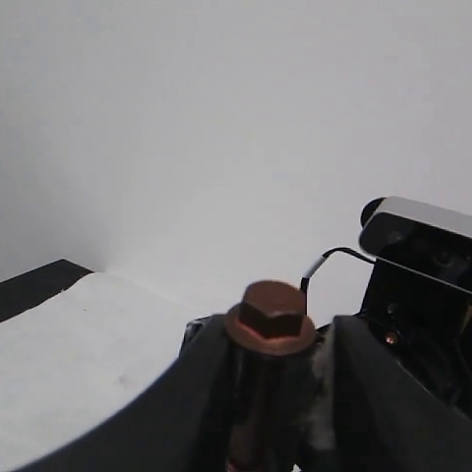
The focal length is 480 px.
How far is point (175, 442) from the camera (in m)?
0.066
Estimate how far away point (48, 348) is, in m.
0.606
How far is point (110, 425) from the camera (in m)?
0.071
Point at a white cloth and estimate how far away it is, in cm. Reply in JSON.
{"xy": [46, 374], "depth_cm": 56.7}
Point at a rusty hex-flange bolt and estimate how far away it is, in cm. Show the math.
Pixel: (270, 324)
Opposite edges: (270, 281), (270, 355)
Size in pixels = 355 − 281 = 74 px
Real size ≈ 1.7 cm
Distance from the camera = focal length × real size ÷ size in pixels = 480 × 1.7 ÷ 74 = 11.0 cm
